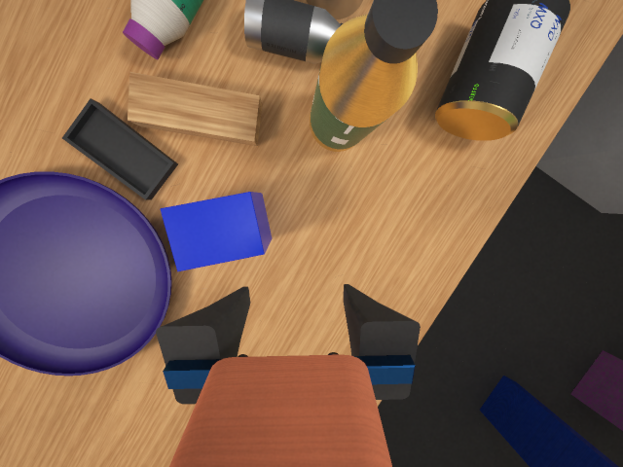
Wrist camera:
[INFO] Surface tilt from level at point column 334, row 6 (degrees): 90
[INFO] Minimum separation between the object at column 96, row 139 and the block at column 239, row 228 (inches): 1.6
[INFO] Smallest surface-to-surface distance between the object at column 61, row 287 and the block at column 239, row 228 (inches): 1.5
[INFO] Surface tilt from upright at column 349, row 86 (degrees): 29
